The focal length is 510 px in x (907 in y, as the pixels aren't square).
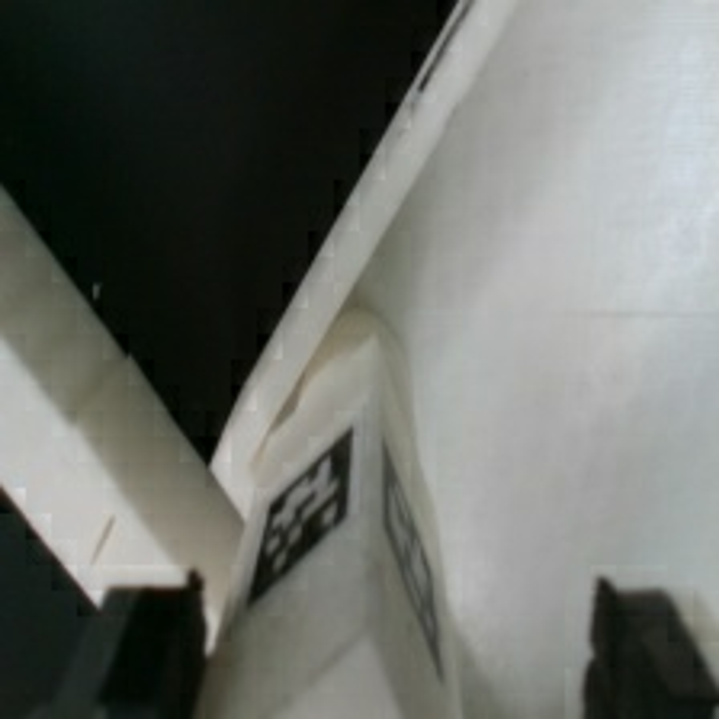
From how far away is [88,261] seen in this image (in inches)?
5.60

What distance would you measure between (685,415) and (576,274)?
0.041 metres

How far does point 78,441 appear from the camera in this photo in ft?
0.401

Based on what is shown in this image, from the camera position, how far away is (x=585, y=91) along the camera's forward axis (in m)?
0.130

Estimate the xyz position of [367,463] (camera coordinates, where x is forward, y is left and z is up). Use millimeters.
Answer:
(76, 0, -9)

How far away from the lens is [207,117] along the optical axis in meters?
0.134

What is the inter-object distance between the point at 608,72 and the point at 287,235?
3.40 inches

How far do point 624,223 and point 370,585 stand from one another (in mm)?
105

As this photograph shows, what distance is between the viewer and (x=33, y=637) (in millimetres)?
166

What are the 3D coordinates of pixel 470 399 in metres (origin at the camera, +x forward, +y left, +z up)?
(0.147, -0.031, -0.007)

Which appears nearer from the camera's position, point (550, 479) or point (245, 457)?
point (245, 457)

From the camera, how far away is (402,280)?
14.0 centimetres

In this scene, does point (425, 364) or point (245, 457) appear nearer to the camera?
point (245, 457)

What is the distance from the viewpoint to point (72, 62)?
13.3cm

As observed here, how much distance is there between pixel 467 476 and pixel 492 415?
1.3 centimetres

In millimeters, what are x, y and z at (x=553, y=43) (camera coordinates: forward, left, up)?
(128, -47, 44)

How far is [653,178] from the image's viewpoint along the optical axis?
133 mm

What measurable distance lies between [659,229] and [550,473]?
0.048 meters

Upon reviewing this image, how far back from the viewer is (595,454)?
0.489 feet

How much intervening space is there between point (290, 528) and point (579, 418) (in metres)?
0.101
